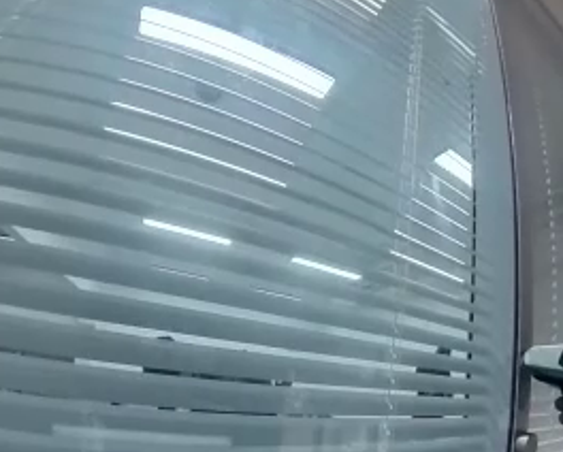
The depth gap between the spot at 129,92 and the farther spot at 551,250 is 0.16m.
The spot at 186,254 is at a depth of 0.20m.
In camera coordinates, the spot at 171,84 has a depth of 0.23m.
